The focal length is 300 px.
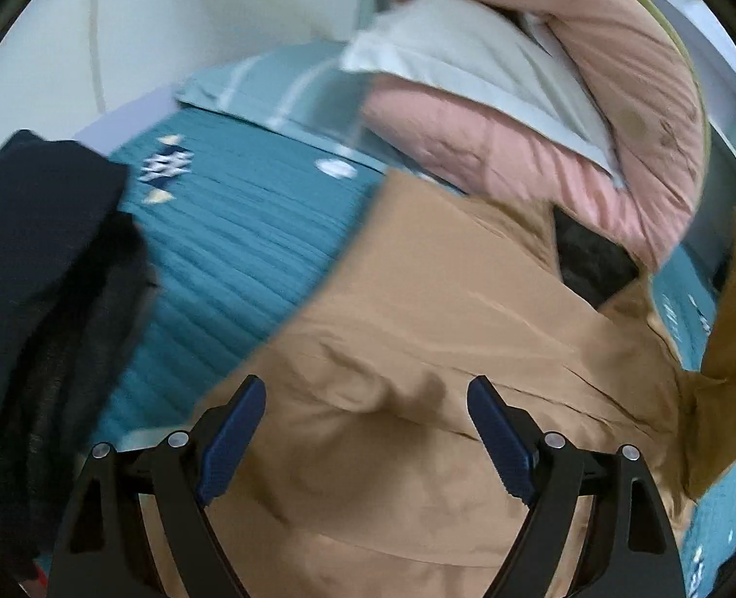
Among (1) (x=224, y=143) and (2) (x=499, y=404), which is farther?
(1) (x=224, y=143)

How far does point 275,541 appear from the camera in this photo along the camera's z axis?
0.333 ft

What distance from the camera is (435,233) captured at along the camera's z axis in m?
0.246

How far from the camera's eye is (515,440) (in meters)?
0.071

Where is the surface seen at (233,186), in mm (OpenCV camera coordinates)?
(-137, -115, 269)

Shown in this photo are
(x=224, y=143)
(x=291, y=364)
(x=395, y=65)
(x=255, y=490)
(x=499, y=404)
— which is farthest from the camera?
(x=224, y=143)

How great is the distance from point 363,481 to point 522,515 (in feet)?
0.326

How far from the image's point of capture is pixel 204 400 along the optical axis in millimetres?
150

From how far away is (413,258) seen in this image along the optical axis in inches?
8.83

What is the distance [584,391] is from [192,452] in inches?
9.74

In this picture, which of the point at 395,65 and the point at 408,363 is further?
the point at 395,65

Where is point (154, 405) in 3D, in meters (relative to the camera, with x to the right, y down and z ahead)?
(-0.133, 0.067, 0.143)

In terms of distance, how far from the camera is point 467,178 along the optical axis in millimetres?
292

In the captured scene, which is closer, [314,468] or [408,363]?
[314,468]

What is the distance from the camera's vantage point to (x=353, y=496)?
0.121 metres

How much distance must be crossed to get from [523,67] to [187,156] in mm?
398

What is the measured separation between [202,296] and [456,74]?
0.310 m

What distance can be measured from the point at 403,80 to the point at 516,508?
1.211ft

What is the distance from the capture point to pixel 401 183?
27.4cm

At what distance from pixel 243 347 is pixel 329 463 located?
94mm

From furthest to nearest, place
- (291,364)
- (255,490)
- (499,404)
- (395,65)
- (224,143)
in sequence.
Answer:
1. (224,143)
2. (395,65)
3. (291,364)
4. (255,490)
5. (499,404)

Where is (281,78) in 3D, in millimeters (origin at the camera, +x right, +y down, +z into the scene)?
(-125, -324, 339)

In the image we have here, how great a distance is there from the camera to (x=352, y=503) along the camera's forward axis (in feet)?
0.389
